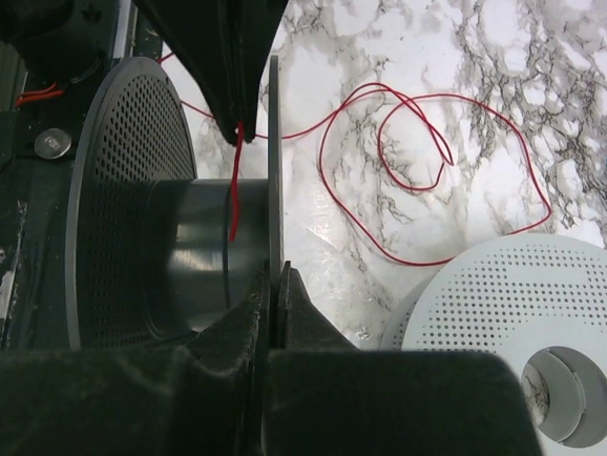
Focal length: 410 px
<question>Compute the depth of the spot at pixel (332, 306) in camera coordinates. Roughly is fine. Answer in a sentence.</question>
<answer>From the viewpoint of this photo, the spot at pixel (332, 306) is 32 centimetres away.</answer>
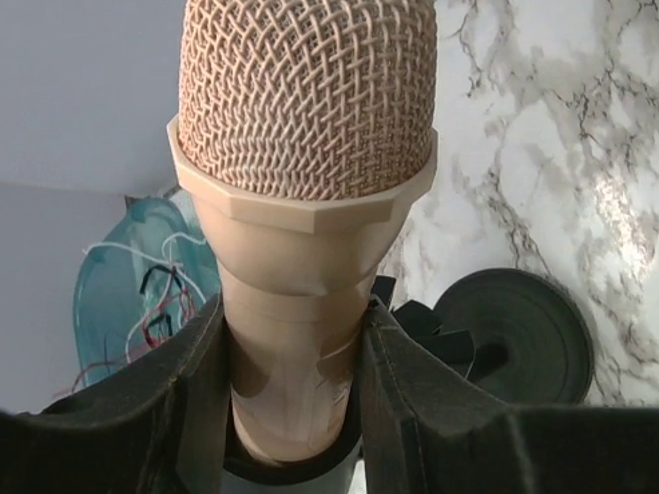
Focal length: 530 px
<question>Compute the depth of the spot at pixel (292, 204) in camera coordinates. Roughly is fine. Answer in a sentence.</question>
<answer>From the viewpoint of this photo, the spot at pixel (292, 204) is 8 centimetres away.</answer>
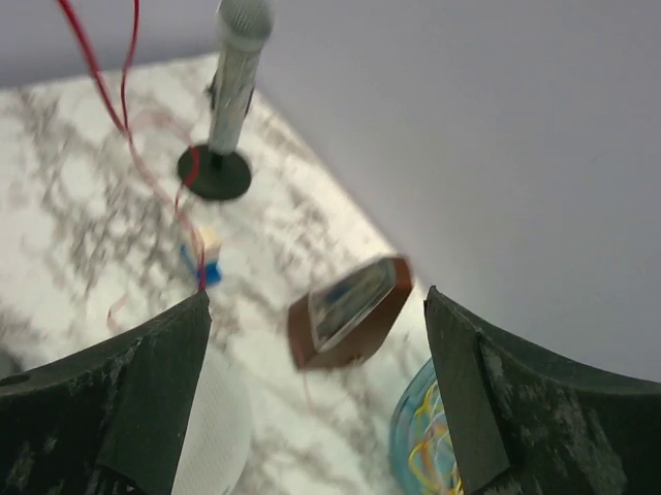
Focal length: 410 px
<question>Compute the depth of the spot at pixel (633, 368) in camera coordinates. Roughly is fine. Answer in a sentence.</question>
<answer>From the viewpoint of this photo, the spot at pixel (633, 368) is 47 centimetres away.</answer>
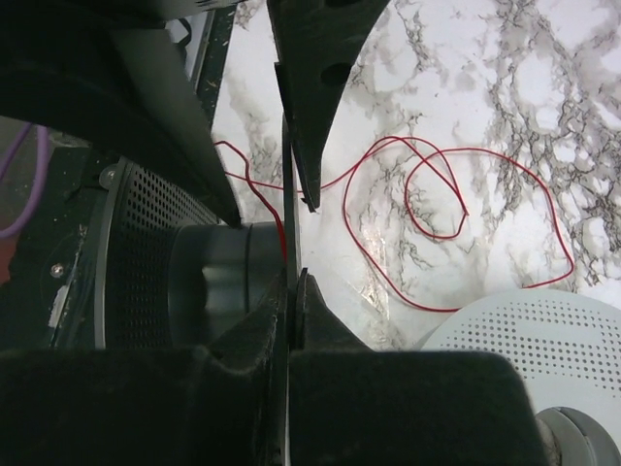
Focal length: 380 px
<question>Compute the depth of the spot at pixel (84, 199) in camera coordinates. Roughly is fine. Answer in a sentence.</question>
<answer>From the viewpoint of this photo, the spot at pixel (84, 199) is 37 centimetres away.</answer>
